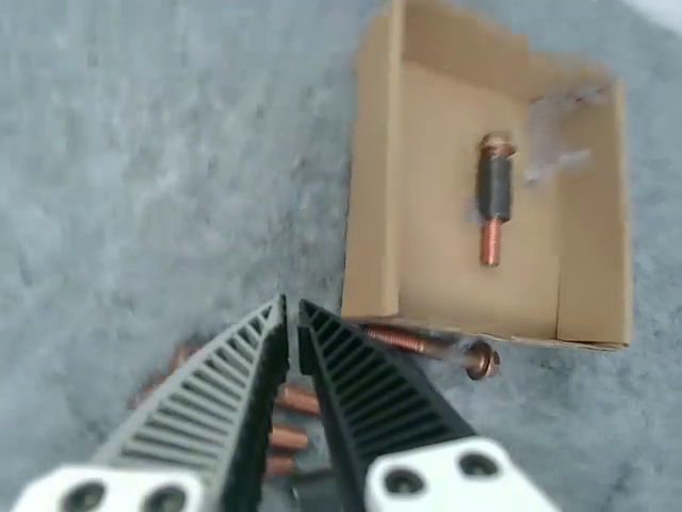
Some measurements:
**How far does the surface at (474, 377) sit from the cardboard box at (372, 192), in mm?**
105 mm

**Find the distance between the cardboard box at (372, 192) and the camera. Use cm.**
21.5 cm

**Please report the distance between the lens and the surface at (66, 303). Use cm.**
17.8 cm

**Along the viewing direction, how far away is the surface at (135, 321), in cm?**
18.6 cm

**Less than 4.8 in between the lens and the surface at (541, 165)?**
no

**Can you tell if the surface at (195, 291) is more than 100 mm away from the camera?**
yes

